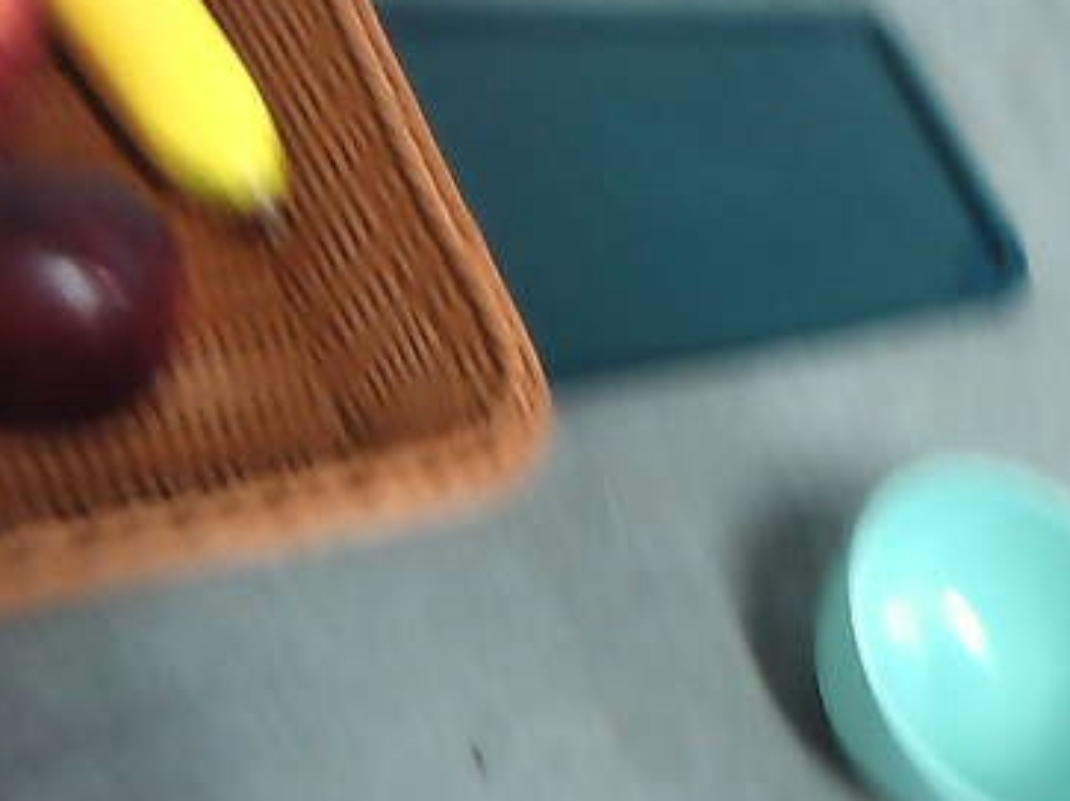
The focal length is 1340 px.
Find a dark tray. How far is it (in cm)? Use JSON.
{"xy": [679, 166], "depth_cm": 49.7}
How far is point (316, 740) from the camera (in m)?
0.346
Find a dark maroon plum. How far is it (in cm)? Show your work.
Position in the image: (33, 298)
Edges: (17, 424), (57, 165)
Size in pixels = √((57 - 17)² + (424 - 165)²) = 262 px
Real size ≈ 5.9 cm
Distance = focal length · real size / size in pixels = 1340 · 5.9 / 262 = 30.2 cm
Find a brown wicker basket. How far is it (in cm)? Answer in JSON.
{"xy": [349, 399], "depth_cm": 37.8}
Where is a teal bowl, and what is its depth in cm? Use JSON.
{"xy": [1012, 652], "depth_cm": 45.4}
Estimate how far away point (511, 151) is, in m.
0.461
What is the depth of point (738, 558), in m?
0.435
